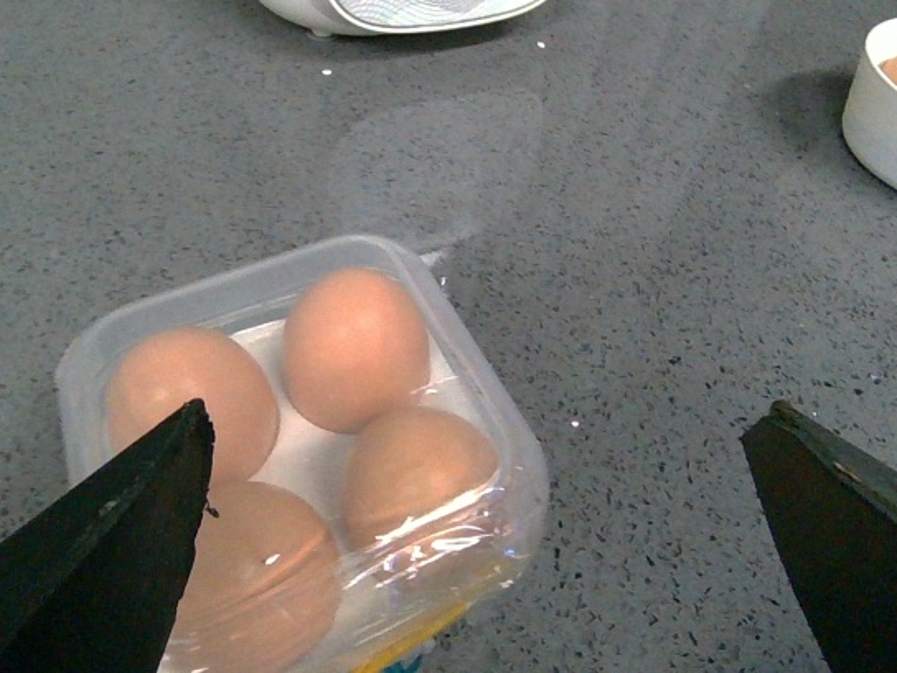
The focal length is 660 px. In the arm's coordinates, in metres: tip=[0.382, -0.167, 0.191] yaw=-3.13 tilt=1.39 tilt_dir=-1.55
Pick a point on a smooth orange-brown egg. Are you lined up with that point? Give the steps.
Smooth orange-brown egg: at (262, 594)
Spot straight below the gripper: (462, 604)
Gap right in the image ≈ -0.039 m
Gap up in the image ≈ -0.007 m
Image right, in the arm's axes = (cos(yaw), sin(yaw)) = (cos(-3.13), sin(-3.13)) = (-1.000, -0.012)
Image up, in the arm's axes = (-sin(yaw), cos(yaw)) = (0.012, -1.000)
Move = gap right × image right + gap up × image up = -0.039 × (-1.000, -0.012) + (-0.007) × (0.012, -1.000) = (0.039, 0.007) m
Goal = tip + move = (0.382, -0.167) + (0.039, 0.007) = (0.421, -0.160) m
Distance to move = √(0.039² + 0.007²) = 0.040 m
Lined up (within 0.02 m)? 0.040 ≥ 0.02, so no
